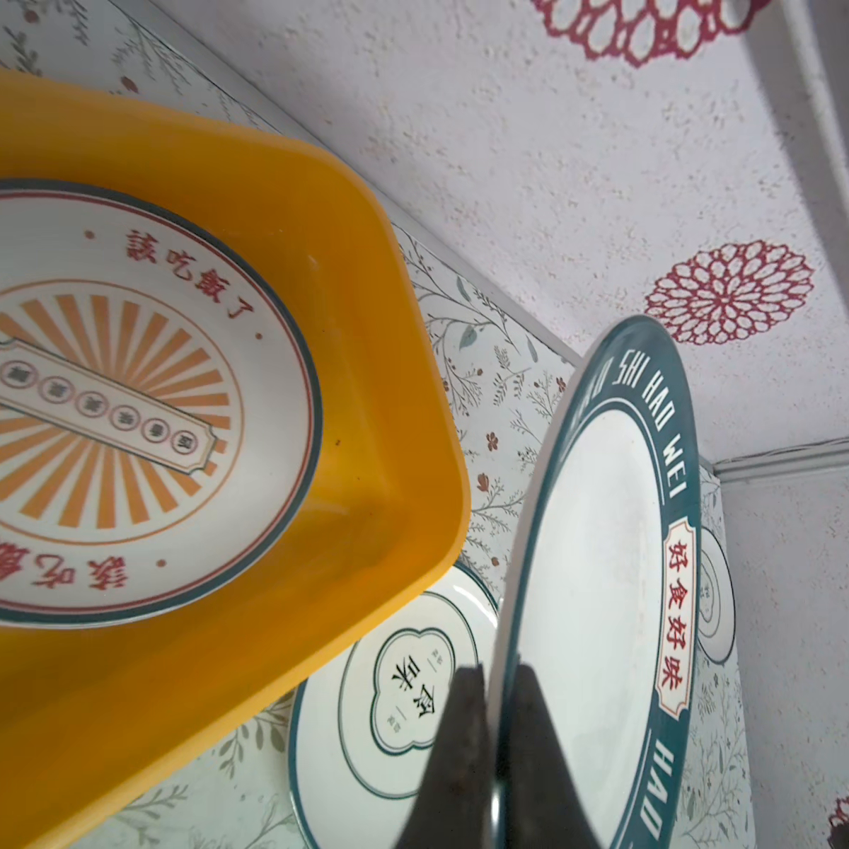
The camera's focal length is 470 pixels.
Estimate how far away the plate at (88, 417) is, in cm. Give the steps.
Physical size ≈ 17.8 cm
Edge pixels: (88, 187), (88, 625)
Size in pixels = 625 - 187 = 438 px
Distance = focal length · physical size / size in pixels = 470 · 17.8 / 438 = 19.1 cm
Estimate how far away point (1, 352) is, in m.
0.184
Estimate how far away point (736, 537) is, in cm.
89.7
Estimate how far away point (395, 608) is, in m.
0.253
